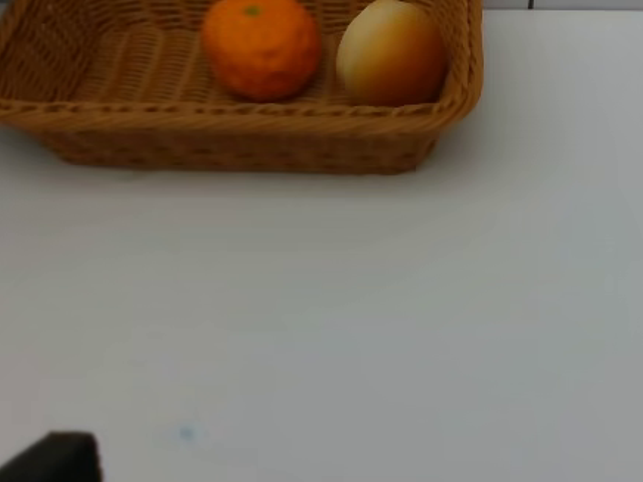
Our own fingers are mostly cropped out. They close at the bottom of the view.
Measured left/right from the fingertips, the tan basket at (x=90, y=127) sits 18 cm to the left.
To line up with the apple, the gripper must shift left.
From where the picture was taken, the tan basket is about 49 cm away.
